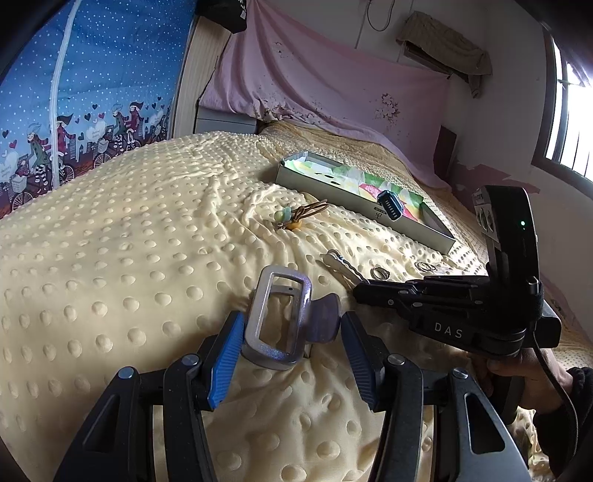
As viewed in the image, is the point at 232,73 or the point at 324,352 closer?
the point at 324,352

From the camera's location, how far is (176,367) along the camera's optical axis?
2.69 inches

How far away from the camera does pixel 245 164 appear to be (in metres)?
0.41

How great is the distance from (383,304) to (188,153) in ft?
1.35

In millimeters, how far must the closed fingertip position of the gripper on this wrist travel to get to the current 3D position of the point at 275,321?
12

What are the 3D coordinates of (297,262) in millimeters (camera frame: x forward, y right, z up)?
(191, 4, -3)

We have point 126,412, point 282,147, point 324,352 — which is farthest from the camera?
point 282,147

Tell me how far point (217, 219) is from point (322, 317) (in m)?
0.15

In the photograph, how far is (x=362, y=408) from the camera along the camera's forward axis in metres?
0.11

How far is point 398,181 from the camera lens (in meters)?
0.80

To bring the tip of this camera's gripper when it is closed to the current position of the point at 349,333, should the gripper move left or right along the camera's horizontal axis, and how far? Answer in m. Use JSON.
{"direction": "right", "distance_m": 0.027}

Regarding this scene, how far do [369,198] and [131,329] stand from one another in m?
0.49

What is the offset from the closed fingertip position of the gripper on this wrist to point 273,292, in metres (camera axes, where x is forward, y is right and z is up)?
(0.015, -0.012, 0.013)

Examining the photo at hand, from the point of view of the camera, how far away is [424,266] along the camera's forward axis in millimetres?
308

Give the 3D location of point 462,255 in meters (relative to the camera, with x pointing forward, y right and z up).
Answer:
(0.379, 0.353, 0.007)

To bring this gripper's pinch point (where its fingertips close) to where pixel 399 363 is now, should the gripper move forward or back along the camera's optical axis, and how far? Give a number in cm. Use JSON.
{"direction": "back", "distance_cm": 6.0}

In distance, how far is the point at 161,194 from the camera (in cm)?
24.1

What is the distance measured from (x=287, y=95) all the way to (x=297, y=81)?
15.2 centimetres

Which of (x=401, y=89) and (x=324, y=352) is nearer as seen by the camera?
(x=324, y=352)

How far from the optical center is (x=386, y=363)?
7.3cm

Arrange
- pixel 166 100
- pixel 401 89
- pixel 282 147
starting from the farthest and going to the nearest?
pixel 401 89 → pixel 166 100 → pixel 282 147

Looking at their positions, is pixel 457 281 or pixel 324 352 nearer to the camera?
pixel 324 352

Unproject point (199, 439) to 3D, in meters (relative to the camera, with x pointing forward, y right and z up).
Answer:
(0.042, -0.024, -0.048)

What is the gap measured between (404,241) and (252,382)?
1.064 feet

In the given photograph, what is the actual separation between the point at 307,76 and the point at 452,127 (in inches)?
48.13

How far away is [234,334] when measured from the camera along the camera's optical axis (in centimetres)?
9.9

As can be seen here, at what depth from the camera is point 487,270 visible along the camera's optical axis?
0.489ft
